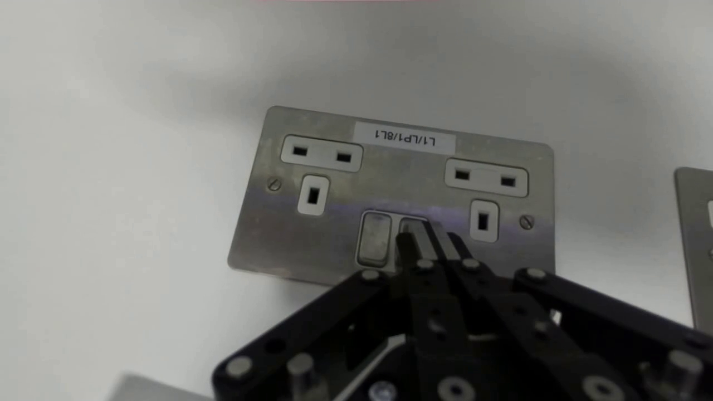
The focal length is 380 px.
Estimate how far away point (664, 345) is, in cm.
9.0
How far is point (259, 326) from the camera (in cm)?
16.4
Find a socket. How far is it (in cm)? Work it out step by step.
Location: (399, 186)
Opposite edges: (247, 187), (554, 231)
Apparent size = sqrt((554 - 247)^2 + (231 - 187)^2) = 310 px
True size: about 14.6 cm
Depth = focal length * true size / apparent size = 380 * 14.6 / 310 = 17.9 cm
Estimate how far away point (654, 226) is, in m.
0.179
